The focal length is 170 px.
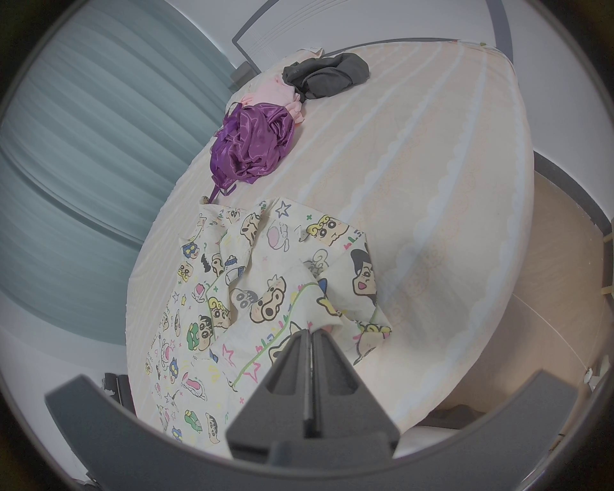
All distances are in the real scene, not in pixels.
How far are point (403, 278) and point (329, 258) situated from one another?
6.9cm

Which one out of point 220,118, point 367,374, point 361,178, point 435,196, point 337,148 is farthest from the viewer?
point 220,118

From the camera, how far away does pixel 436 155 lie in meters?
0.144

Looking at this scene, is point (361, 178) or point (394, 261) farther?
point (361, 178)

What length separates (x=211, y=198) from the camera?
1.191ft

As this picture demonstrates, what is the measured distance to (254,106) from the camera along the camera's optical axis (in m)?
0.266

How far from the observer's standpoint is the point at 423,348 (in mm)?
97

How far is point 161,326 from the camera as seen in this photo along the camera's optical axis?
0.999ft

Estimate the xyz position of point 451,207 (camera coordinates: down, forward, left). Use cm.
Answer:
(-3.6, 12.2, -13.5)

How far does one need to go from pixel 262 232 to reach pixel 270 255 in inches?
1.48

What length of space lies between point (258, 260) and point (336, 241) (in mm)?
109

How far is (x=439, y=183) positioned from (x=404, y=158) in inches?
2.13

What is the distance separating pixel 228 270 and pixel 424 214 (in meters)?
0.238

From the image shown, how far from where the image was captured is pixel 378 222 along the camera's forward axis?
0.154 meters

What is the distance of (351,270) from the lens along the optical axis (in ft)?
0.439

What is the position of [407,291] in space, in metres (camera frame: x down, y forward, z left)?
(0.037, 0.120, -0.082)

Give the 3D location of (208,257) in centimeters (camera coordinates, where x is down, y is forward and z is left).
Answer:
(1.8, 23.0, 14.9)

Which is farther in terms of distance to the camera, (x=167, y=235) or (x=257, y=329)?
(x=167, y=235)

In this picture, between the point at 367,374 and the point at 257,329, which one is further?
the point at 257,329

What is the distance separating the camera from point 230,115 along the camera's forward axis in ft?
1.055

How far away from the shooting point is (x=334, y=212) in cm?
18.4

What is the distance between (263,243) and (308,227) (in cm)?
6.8

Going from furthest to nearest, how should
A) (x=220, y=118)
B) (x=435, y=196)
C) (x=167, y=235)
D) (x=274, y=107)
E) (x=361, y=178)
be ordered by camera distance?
1. (x=220, y=118)
2. (x=167, y=235)
3. (x=274, y=107)
4. (x=361, y=178)
5. (x=435, y=196)
